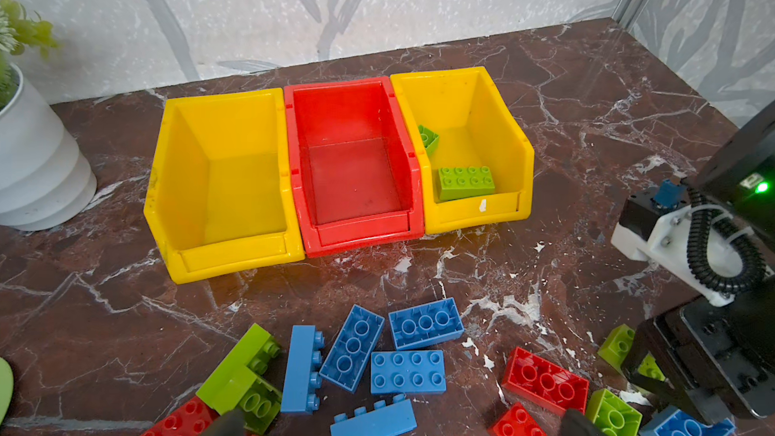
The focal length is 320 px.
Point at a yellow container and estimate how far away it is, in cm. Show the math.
Pixel: (220, 204)
Endpoints: (205, 96), (229, 272)
Apparent size = sqrt((229 - 205)^2 + (272 - 96)^2) = 178 px
True size: about 18.5 cm
Depth = focal length * true size / apparent size = 320 * 18.5 / 178 = 33.3 cm
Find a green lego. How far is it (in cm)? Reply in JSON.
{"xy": [614, 417], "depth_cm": 26.4}
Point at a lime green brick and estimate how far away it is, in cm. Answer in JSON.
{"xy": [435, 139], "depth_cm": 40.4}
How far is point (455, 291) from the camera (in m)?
0.33
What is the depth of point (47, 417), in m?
0.26
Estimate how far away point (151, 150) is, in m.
0.41
